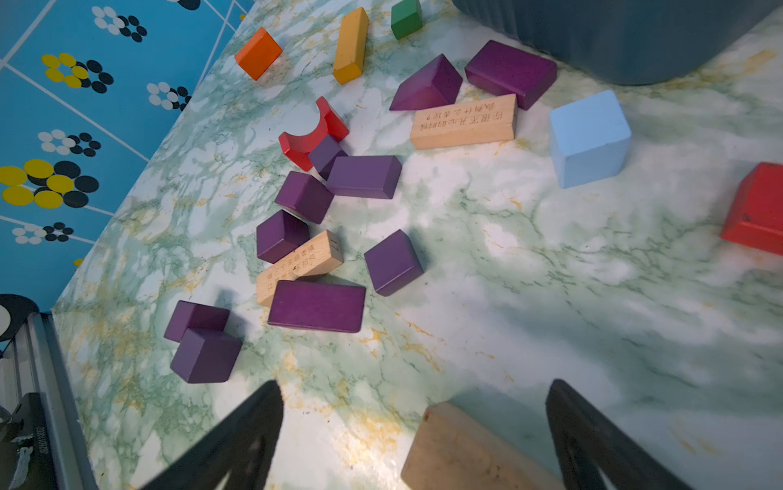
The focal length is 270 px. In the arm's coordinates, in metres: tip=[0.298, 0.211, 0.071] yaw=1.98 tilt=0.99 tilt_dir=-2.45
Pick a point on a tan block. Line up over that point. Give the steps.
Tan block: pixel (462, 450)
Spot straight below the gripper: (453, 393)
Error right in the image ≈ 0.010 m
Error up in the image ≈ -0.018 m
Image right, in the arm's axes = (cos(yaw), sin(yaw)) = (cos(1.98), sin(1.98)) = (-0.398, 0.917)
Image up, in the arm's axes = (-sin(yaw), cos(yaw)) = (-0.917, -0.398)
Move = error right · image right + error up · image up = 0.010 · (-0.398, 0.917) + (-0.018) · (-0.917, -0.398) = (0.013, 0.016) m
Target = tip + move = (0.298, 0.211) + (0.013, 0.016) = (0.311, 0.227) m
Distance to move = √(0.013² + 0.016²) = 0.021 m
Lined up to begin with (within 0.02 m)? 0.021 ≥ 0.02, so no
